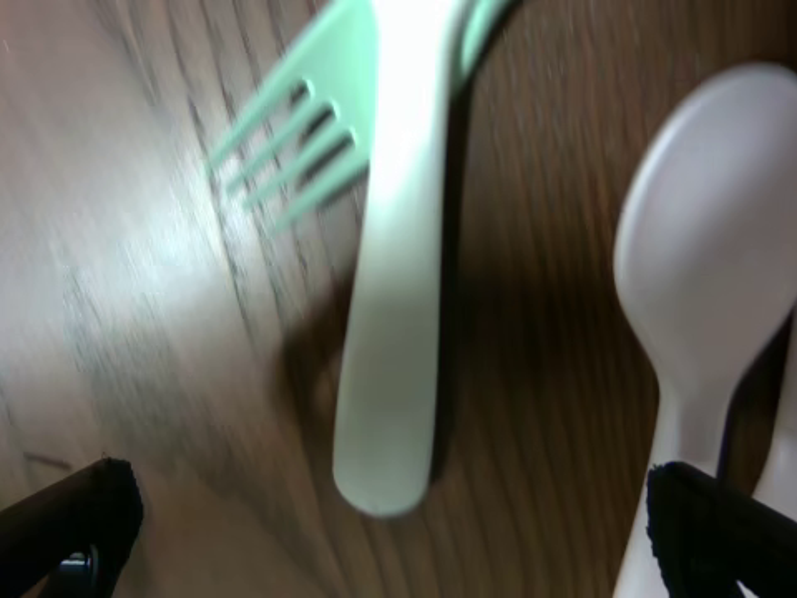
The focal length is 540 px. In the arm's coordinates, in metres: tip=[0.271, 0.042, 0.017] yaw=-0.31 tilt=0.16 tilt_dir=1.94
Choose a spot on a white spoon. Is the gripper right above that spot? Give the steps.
White spoon: pixel (713, 216)
Where the gripper would land: (392, 422)
Error right in the picture ~ 0.058 m
Error up in the picture ~ 0.046 m
Picture right, in the arm's axes = (cos(yaw), sin(yaw)) = (cos(-0.31), sin(-0.31)) = (0.952, -0.305)
Picture up, in the arm's axes = (-sin(yaw), cos(yaw)) = (0.305, 0.952)
Move = error right * picture right + error up * picture up = 0.058 * (0.952, -0.305) + 0.046 * (0.305, 0.952) = (0.069, 0.026) m
Target = tip + move = (0.271, 0.042) + (0.069, 0.026) = (0.340, 0.068) m
Length of the move = sqrt(0.069**2 + 0.026**2) = 0.074 m
Lined up (within 0.02 m)? 0.074 >= 0.02, so no
